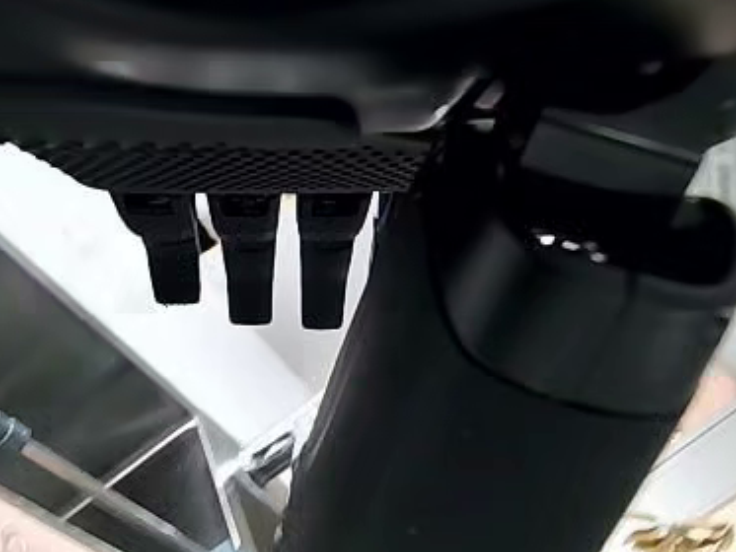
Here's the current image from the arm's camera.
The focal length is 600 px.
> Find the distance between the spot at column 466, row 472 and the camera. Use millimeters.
It's about 66 millimeters away.
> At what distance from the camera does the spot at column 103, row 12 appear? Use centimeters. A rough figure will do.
5 centimeters.
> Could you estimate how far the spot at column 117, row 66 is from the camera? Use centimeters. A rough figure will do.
6 centimeters.
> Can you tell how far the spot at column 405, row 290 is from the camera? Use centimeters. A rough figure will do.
Roughly 7 centimeters.
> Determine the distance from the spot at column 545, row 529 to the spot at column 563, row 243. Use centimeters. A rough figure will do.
About 3 centimeters.
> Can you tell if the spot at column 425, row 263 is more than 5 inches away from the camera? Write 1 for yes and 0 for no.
0
